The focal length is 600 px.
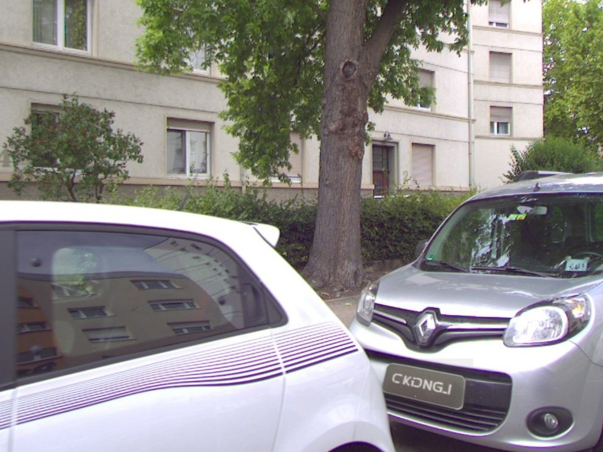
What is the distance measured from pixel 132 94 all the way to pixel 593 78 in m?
35.7

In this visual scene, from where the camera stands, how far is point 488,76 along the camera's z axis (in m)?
33.6

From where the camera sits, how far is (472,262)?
14.6 feet

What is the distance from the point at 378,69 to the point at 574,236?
4.43 meters

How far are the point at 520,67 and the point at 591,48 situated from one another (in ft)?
42.1

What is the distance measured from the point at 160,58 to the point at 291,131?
2627 millimetres

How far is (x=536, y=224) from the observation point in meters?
5.43

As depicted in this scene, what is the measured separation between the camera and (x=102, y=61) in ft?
50.0

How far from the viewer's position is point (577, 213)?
6726 mm

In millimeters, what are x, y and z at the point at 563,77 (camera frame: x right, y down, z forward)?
(24117, -13225, 55467)

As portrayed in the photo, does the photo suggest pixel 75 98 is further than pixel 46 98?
No

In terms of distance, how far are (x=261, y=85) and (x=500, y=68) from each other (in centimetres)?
2690

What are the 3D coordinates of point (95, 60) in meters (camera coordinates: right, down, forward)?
(-5.34, -4.11, 15.09)

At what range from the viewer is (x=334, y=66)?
9.29 meters

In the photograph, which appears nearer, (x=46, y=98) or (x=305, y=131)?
(x=305, y=131)

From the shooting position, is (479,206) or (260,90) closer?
(479,206)

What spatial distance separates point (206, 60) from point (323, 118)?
2014mm

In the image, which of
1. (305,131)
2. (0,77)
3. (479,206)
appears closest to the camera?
(479,206)

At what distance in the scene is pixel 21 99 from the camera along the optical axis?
1397cm

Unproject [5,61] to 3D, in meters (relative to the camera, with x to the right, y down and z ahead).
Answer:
(-6.97, -3.72, 13.69)

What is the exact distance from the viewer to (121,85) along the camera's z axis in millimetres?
15639

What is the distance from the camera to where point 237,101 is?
11120mm

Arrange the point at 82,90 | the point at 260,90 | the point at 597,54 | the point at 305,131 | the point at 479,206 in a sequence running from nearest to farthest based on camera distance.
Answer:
the point at 479,206
the point at 260,90
the point at 305,131
the point at 82,90
the point at 597,54
